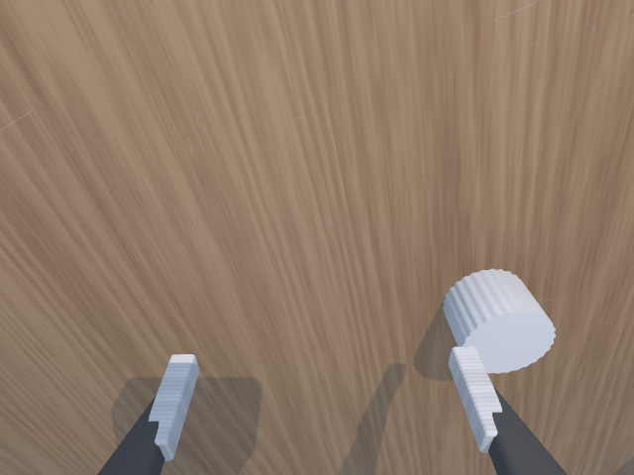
> Relative to the gripper, how far over to the left or right is the cap?
A) left: 6.6 centimetres
B) right: 6.6 centimetres
B
> How much distance separates the camera from the cap?
A) 14.3 centimetres
B) 20.9 centimetres
A
> Robot hand: nearer to the surface at [63, 252] or to the surface at [411, 469]?
A) the surface at [63, 252]
B) the surface at [411, 469]
A
> Please find the distance between the surface at [597, 119] and the gripper's fingertips.
A) 30.9 centimetres
B) 12.6 centimetres
C) 48.3 centimetres
D) 19.7 centimetres
B
